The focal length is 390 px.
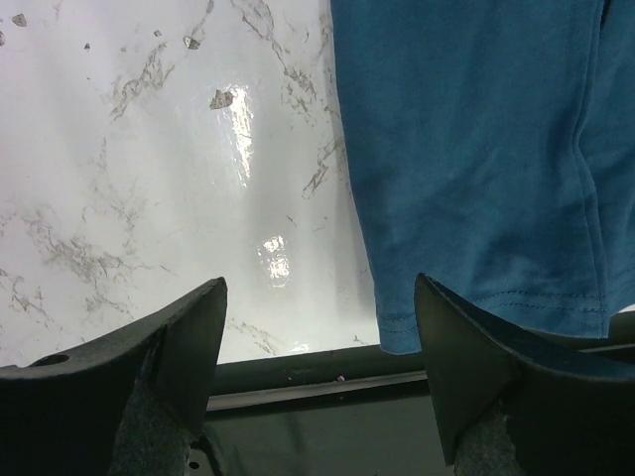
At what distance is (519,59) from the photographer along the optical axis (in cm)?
15.9

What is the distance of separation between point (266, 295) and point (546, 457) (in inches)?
6.19

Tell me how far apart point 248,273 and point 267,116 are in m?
0.079

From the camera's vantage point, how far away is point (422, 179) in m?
0.179

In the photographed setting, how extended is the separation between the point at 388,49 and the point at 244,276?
12.7cm

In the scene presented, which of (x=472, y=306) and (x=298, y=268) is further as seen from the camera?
(x=298, y=268)

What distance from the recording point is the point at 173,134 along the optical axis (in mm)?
176

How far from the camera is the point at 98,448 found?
0.067 metres

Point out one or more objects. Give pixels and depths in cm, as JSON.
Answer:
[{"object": "hem", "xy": [506, 300], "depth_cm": 19.3}, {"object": "dark rail", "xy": [297, 367], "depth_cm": 22.7}]

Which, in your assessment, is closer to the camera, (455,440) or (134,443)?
(134,443)

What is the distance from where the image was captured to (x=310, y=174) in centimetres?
18.3

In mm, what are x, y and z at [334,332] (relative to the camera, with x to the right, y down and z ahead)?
(7, 52, 216)

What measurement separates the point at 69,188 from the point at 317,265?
0.126 metres

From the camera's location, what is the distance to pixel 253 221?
0.629ft

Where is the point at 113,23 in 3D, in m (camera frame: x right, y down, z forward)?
(-0.087, -0.090, 0.159)

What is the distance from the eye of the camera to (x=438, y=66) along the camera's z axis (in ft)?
0.531

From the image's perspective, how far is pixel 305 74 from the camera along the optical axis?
0.167 m

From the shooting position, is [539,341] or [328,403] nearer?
[539,341]
